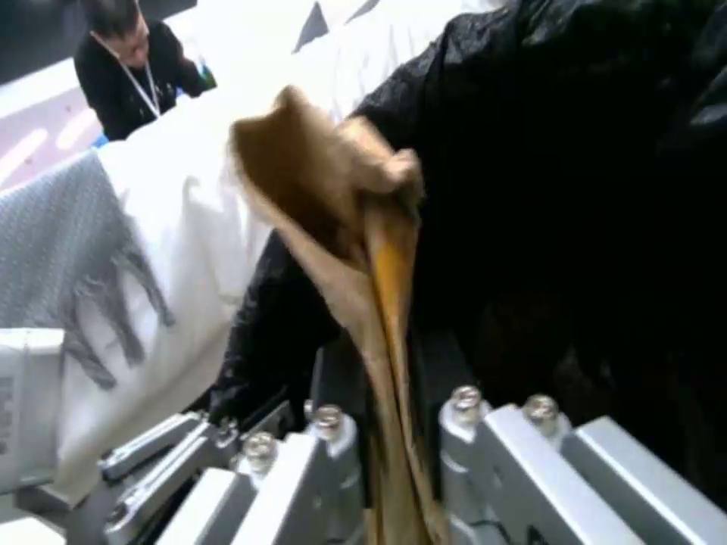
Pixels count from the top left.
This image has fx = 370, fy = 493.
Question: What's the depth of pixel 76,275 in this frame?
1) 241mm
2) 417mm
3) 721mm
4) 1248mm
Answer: 2) 417mm

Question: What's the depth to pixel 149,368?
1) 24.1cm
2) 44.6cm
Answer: 2) 44.6cm

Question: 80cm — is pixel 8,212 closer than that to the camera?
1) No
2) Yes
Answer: 2) Yes

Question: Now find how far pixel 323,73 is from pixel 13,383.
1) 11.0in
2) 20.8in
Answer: 2) 20.8in

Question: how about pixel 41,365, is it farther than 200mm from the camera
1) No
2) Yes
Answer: 1) No

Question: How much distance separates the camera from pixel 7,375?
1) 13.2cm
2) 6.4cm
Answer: 1) 13.2cm

